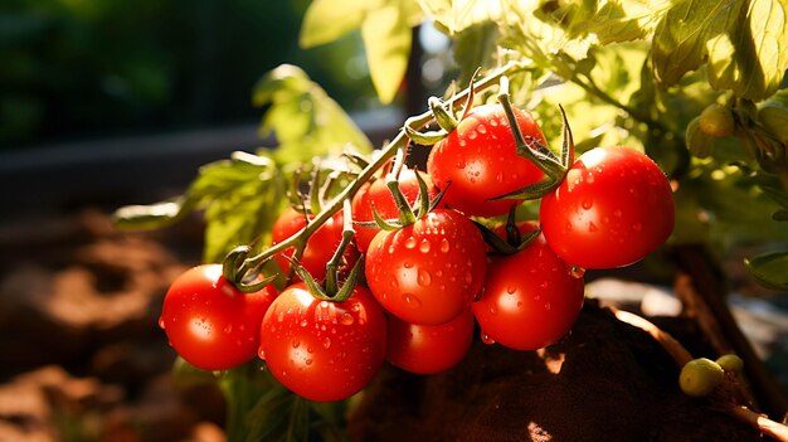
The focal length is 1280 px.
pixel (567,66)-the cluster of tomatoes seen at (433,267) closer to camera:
the cluster of tomatoes seen at (433,267)
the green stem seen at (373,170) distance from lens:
13.4 inches
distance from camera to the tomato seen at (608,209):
11.9 inches
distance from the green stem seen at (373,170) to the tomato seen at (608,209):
2.7 inches
